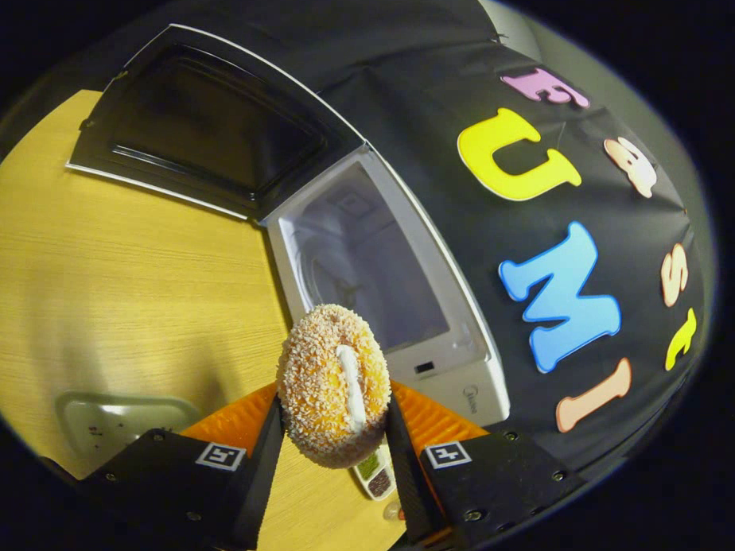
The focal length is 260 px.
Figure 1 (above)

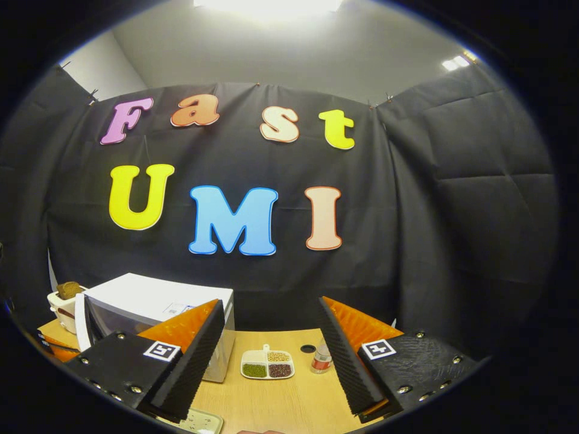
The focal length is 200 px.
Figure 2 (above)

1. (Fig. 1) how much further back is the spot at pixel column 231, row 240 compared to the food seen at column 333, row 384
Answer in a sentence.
The depth of the spot at pixel column 231, row 240 minus the depth of the food seen at column 333, row 384 comes out to 21.7 cm.
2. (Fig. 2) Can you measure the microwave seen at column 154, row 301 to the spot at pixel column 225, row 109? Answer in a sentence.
The distance separating the microwave seen at column 154, row 301 and the spot at pixel column 225, row 109 is roughly 90.4 cm.
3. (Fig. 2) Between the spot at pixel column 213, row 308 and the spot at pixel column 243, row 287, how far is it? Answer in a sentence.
As the crow flies, the spot at pixel column 243, row 287 to the spot at pixel column 213, row 308 is 63.7 cm.
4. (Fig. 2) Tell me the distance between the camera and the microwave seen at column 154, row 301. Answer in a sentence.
Seen from the camera, the microwave seen at column 154, row 301 lies at a depth of 34.4 cm.
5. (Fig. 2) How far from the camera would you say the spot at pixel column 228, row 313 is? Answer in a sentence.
The spot at pixel column 228, row 313 appears at a camera distance of 44.2 cm.
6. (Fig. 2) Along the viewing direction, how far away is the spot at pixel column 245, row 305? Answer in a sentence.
The camera sees the spot at pixel column 245, row 305 at a depth of 69.2 cm.
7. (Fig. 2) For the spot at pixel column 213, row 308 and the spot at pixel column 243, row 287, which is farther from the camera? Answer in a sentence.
Given the spot at pixel column 213, row 308 and the spot at pixel column 243, row 287, the farther one from the lens is the spot at pixel column 243, row 287.
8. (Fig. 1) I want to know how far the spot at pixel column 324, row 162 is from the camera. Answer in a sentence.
From where the picture was taken, the spot at pixel column 324, row 162 is about 31.5 cm away.
